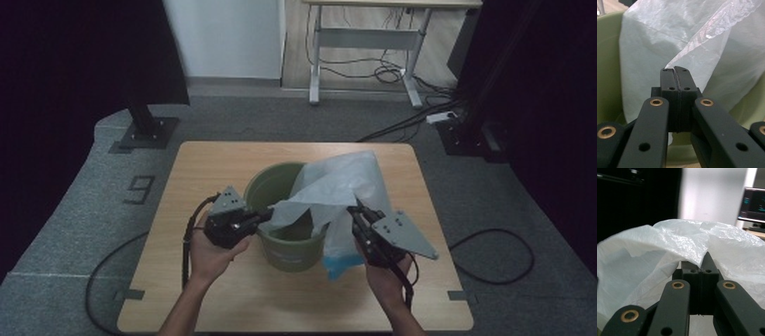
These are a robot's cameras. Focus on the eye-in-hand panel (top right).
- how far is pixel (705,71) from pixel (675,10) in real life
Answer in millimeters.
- 88 mm
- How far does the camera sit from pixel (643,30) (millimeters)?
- 174 mm
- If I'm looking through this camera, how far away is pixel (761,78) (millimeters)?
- 175 mm
